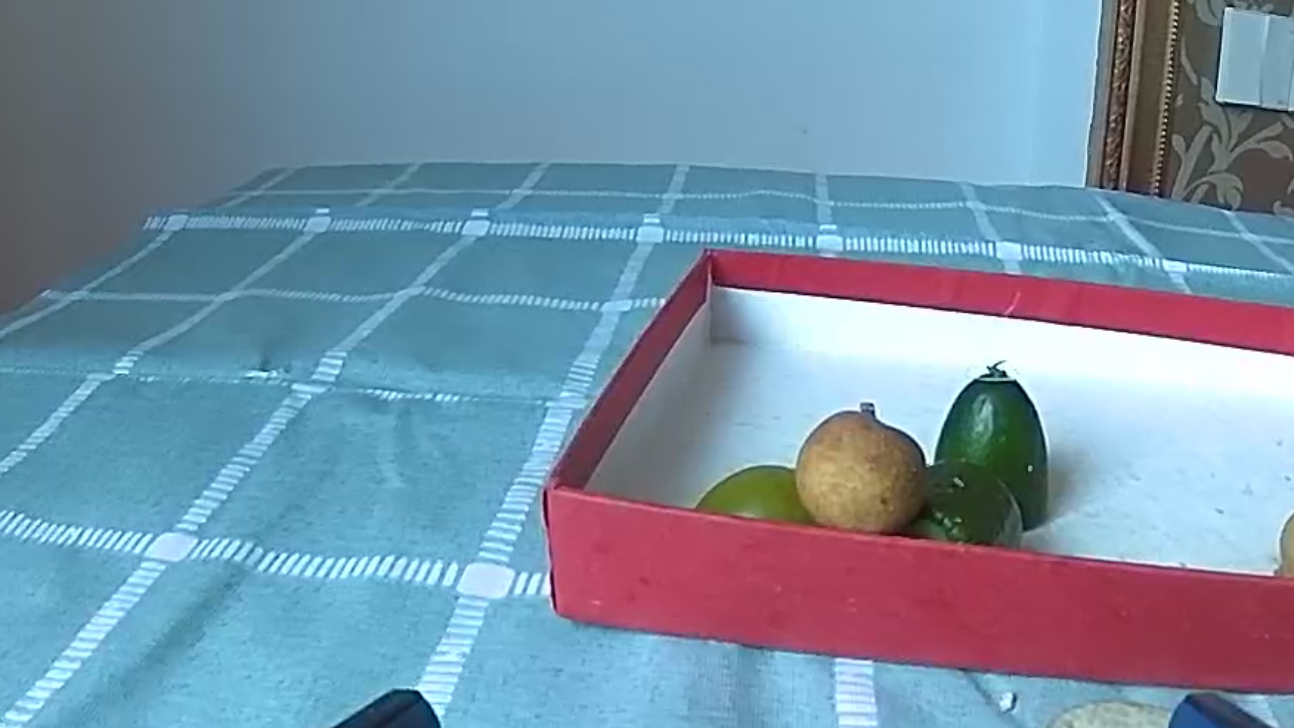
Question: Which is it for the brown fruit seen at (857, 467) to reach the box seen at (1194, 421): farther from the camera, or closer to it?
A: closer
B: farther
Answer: B

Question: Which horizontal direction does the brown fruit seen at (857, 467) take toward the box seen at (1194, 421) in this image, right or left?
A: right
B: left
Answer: A

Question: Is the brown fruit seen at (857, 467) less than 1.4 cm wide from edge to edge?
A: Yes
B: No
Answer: B

